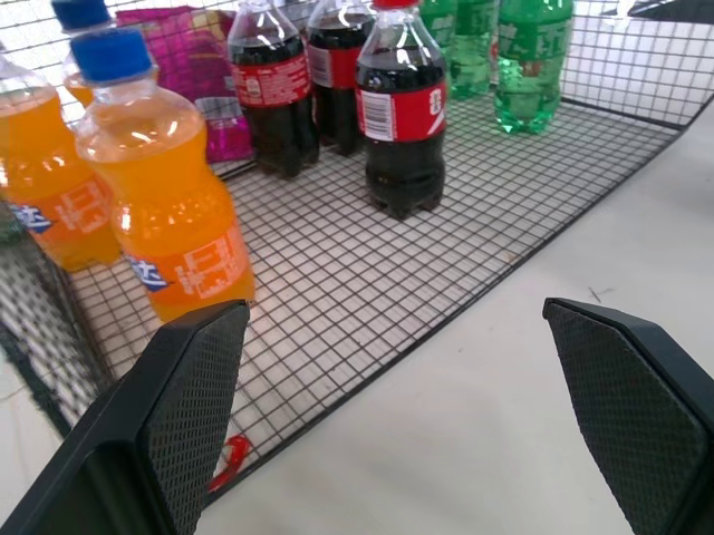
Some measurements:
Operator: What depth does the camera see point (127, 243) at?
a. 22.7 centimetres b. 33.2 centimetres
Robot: a. 22.7 centimetres
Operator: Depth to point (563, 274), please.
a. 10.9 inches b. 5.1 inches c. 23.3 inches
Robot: a. 10.9 inches
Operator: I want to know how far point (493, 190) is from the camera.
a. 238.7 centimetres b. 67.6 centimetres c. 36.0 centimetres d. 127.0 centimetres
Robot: c. 36.0 centimetres
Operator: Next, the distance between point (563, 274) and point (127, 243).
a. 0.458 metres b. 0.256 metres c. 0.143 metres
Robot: b. 0.256 metres
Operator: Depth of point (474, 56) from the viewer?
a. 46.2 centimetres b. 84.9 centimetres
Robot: a. 46.2 centimetres
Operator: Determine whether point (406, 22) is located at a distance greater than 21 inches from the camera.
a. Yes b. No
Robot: b. No
